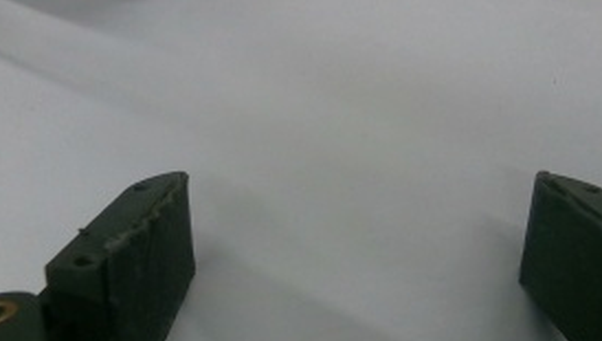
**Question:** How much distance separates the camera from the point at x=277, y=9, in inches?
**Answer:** 5.4 inches

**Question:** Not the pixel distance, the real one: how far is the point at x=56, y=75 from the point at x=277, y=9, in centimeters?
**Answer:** 6.3 centimeters

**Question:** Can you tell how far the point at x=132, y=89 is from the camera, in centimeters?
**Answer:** 12.6 centimeters

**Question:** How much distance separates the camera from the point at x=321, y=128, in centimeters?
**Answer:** 12.0 centimeters

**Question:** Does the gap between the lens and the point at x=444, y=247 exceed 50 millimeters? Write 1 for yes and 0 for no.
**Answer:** 1

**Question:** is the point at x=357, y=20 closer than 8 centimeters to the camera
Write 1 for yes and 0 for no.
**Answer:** 0

